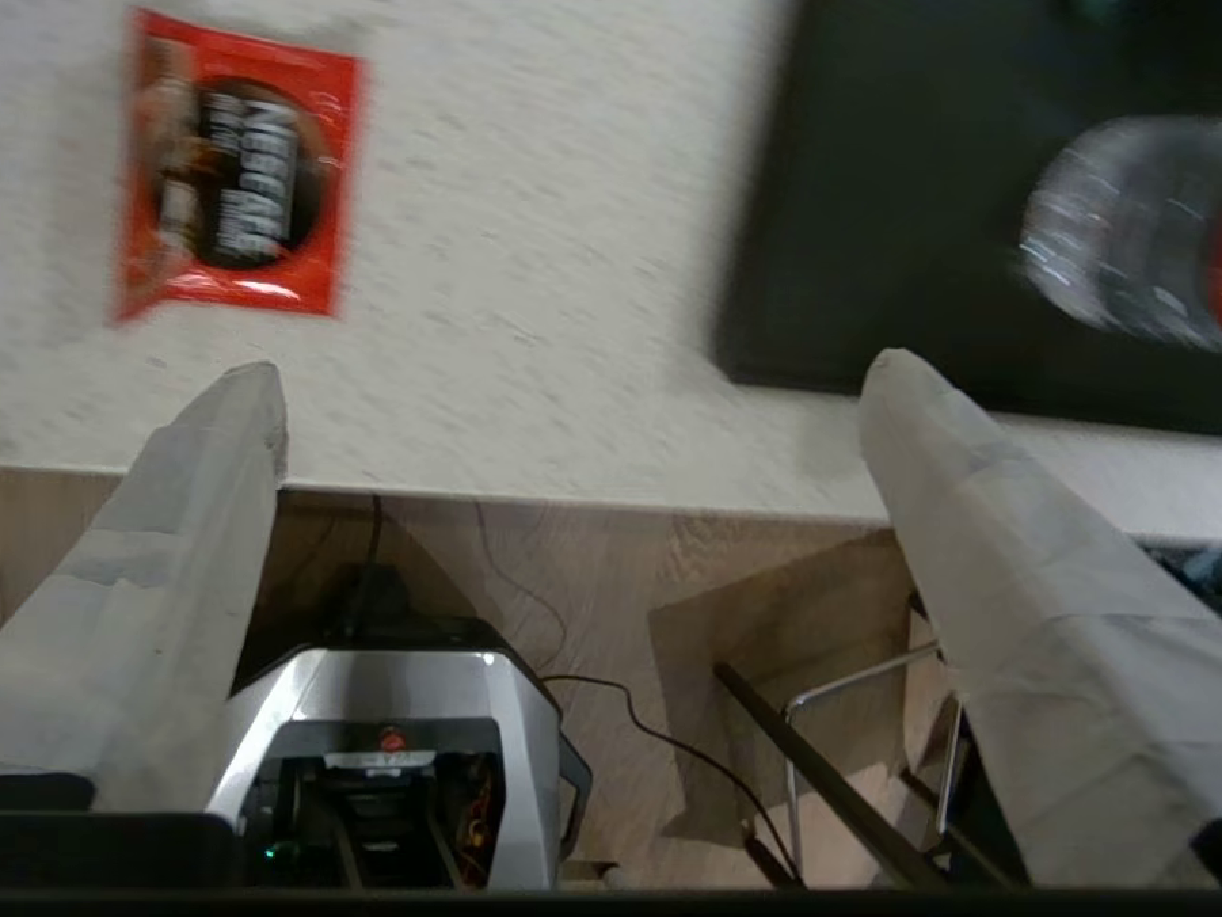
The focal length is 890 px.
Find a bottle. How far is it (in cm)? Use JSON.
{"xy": [1194, 209], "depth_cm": 23.7}
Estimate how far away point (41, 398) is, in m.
0.22
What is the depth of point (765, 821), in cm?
156.0
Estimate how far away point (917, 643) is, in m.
1.52
